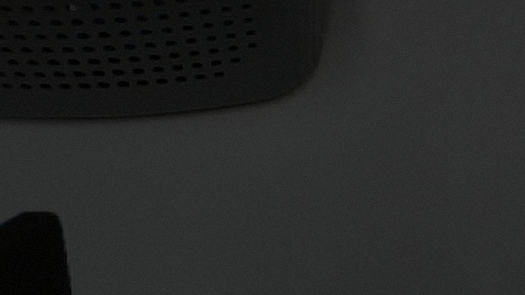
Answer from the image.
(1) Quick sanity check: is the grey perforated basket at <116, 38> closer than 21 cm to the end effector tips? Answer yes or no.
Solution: No
